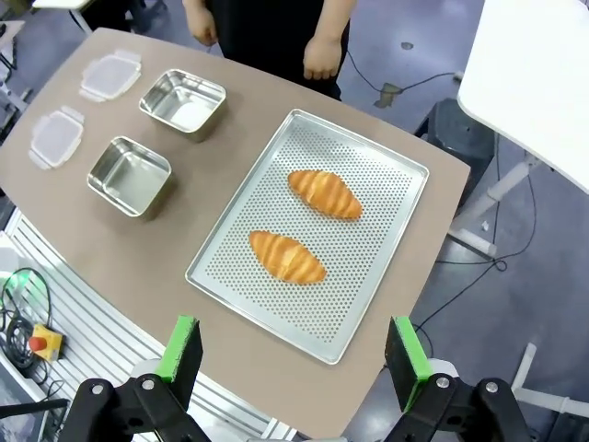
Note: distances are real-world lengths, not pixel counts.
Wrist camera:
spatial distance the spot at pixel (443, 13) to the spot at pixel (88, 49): 2.365 m
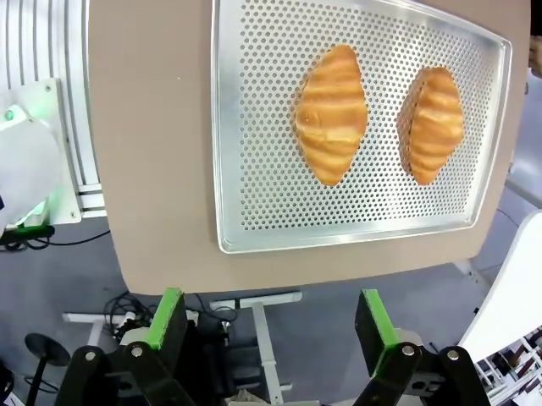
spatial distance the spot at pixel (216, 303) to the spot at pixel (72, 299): 0.904 m
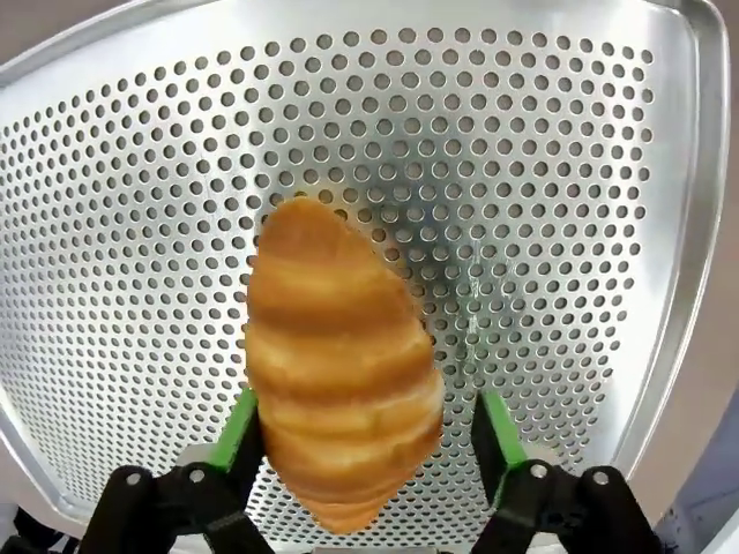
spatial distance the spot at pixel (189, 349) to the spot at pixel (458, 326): 0.108 m
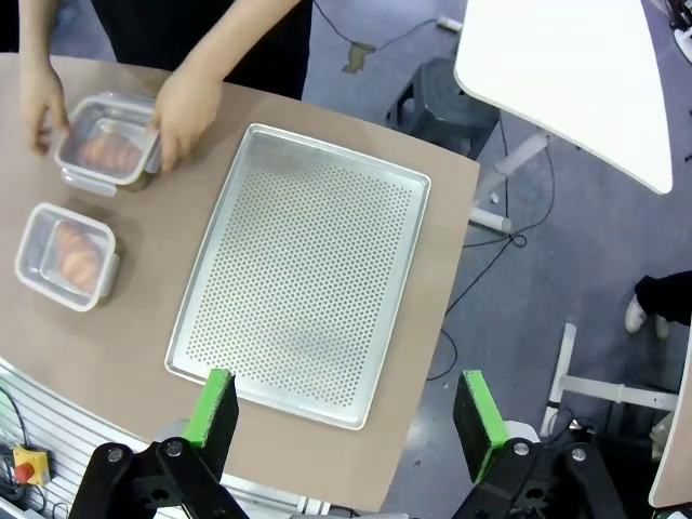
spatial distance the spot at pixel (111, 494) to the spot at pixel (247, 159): 0.577 m
